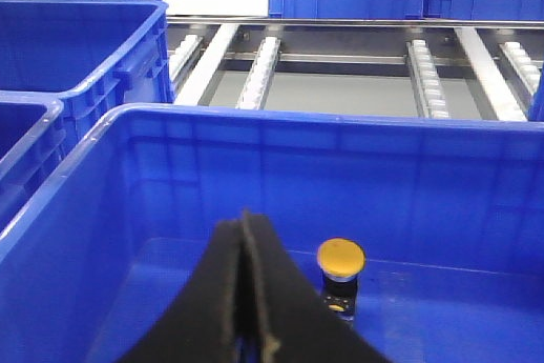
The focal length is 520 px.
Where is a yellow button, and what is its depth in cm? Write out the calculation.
Location: (341, 258)
Endpoints: (317, 257), (364, 257)
Span in the image = 364 - 317 = 47 px
True span ≈ 3.8 cm
Distance = focal length × true span / span in the image = 520 × 3.8 / 47 = 42.0 cm
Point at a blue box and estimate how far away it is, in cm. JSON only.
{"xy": [96, 54], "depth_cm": 84.0}
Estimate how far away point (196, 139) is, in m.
0.489
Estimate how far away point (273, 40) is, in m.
1.115
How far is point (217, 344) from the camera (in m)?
0.068
